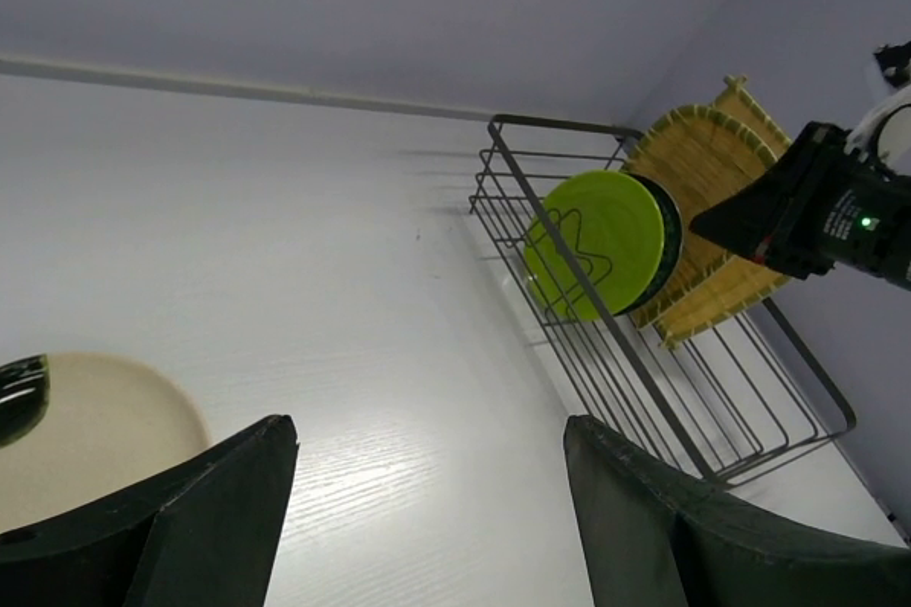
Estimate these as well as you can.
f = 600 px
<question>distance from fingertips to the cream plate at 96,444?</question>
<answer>0.298 m</answer>
